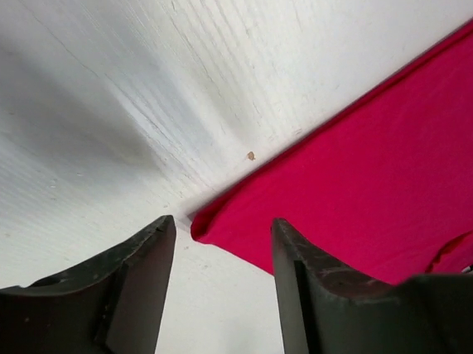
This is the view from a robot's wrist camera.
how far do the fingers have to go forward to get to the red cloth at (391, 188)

approx. 85 millimetres

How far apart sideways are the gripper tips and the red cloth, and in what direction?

right by 133 millimetres

